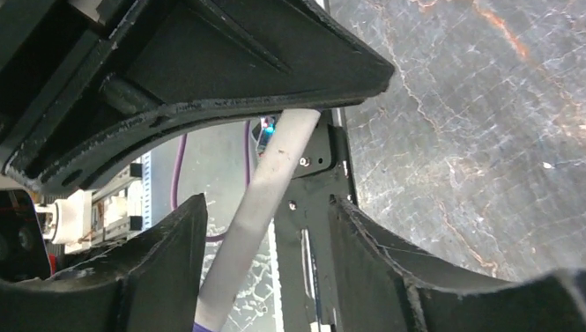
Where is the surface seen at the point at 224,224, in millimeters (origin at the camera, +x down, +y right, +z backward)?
(81, -97, -531)

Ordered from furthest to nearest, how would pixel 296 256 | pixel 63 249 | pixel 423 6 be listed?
pixel 63 249
pixel 296 256
pixel 423 6

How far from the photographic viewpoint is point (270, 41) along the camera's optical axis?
0.416ft

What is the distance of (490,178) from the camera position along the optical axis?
294 millimetres

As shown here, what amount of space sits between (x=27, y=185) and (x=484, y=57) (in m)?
0.317

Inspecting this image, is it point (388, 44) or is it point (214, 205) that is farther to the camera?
point (214, 205)

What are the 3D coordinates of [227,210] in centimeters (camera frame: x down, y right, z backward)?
(6.3, -9.2, -53.0)

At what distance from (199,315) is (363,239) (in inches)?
2.45

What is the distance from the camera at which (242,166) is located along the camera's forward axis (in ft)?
1.694

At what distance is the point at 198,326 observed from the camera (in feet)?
0.402

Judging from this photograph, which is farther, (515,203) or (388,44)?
(388,44)

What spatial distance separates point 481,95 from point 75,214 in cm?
90.8

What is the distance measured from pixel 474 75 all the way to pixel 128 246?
0.300 m

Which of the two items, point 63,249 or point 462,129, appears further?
point 63,249

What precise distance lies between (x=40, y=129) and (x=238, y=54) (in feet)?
0.208

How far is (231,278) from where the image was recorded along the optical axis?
12.5cm

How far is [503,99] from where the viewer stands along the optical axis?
293mm

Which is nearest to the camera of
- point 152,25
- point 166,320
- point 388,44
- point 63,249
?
point 166,320

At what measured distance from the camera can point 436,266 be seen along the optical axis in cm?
8.1

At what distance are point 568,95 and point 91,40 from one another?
290 millimetres

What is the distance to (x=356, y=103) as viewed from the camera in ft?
0.471

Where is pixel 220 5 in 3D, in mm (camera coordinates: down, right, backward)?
(-53, -24, -123)

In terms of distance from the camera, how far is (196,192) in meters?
0.597
